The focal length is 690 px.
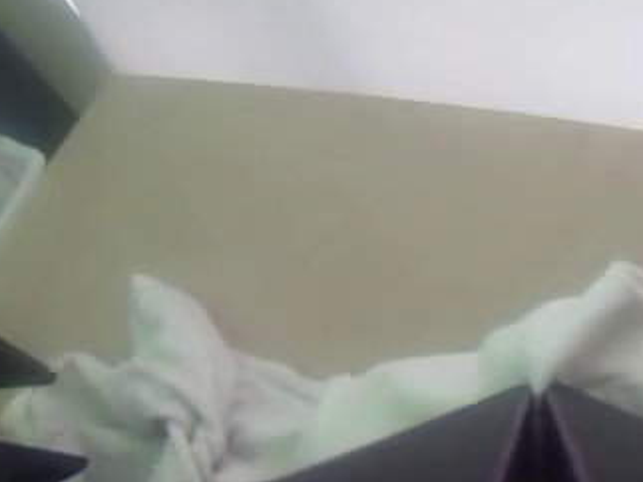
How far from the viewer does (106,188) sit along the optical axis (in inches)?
26.29

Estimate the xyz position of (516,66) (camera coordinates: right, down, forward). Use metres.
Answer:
(0.168, -0.155, 0.574)

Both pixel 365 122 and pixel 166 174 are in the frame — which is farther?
pixel 166 174

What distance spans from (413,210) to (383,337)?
0.091 metres

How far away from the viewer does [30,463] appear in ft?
1.211

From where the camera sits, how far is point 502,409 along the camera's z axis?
8.2cm

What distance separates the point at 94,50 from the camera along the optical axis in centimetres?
122.4

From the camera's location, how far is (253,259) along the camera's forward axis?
1.620 feet

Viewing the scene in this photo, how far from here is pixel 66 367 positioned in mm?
458

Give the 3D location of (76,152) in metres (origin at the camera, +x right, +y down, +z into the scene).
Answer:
(-0.289, -0.096, 0.752)

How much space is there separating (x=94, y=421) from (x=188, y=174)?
0.242 m

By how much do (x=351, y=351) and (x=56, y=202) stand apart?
1.480 feet

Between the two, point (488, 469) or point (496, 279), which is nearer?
point (488, 469)

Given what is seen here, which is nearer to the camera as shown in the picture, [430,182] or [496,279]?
[496,279]

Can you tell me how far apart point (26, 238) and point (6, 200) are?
0.424m

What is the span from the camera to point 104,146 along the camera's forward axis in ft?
2.367

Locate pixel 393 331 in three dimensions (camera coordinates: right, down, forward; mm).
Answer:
(41, 53, 399)

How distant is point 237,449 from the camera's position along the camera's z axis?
385 millimetres

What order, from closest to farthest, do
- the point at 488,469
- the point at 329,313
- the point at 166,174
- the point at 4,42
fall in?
the point at 488,469 → the point at 329,313 → the point at 166,174 → the point at 4,42

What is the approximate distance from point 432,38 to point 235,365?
0.359m

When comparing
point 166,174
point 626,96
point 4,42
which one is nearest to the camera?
point 626,96

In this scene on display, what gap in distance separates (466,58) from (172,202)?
295mm

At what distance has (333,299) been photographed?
436mm
